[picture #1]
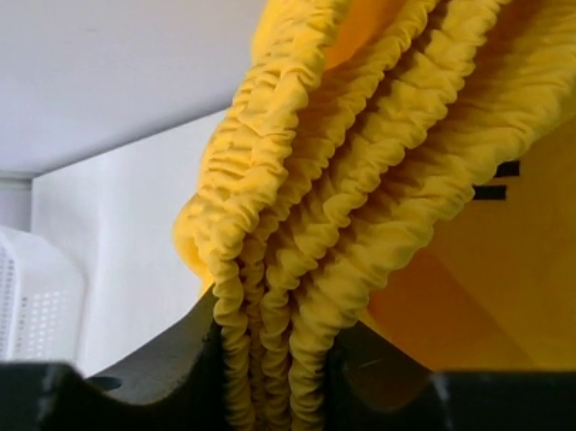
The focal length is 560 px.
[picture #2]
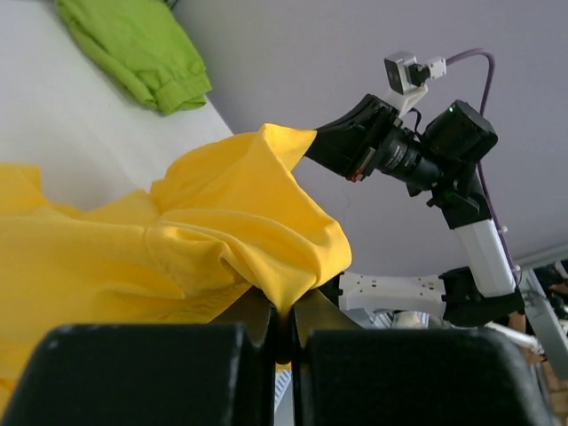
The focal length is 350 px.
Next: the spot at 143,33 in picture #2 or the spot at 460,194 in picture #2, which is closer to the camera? The spot at 460,194 in picture #2.
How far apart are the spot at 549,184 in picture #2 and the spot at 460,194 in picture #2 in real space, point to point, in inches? 17.5in.
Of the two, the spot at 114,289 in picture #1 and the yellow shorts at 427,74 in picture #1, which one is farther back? The spot at 114,289 in picture #1.
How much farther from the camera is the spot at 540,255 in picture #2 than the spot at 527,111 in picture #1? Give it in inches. 27.2in.
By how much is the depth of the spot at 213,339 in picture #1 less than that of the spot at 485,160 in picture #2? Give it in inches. 27.1in.
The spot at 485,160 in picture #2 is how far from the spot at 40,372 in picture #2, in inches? 35.0in.
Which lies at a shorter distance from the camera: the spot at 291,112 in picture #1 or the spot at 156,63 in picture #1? The spot at 291,112 in picture #1.
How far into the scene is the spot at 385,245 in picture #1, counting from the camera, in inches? 3.7in.
